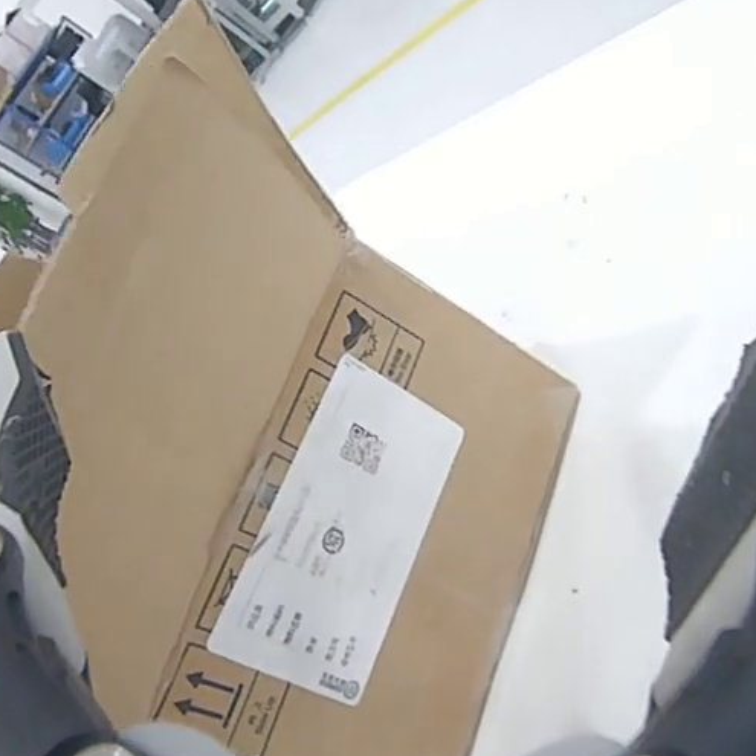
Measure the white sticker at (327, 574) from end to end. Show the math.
Actual size ≈ 12.9 cm
Endpoints: (280, 677), (410, 394)
Apparent size = sqrt((410 - 280)^2 + (677 - 394)^2) = 311 px
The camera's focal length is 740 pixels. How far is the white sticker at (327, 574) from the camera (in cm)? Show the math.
Distance = focal length * actual size / apparent size = 740 * 12.9 / 311 = 30.7 cm
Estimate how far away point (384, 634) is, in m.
0.316
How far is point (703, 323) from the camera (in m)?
0.347
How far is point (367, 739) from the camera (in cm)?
30.5
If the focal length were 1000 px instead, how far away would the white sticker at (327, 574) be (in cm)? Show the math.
Distance = focal length * actual size / apparent size = 1000 * 12.9 / 311 = 41.5 cm
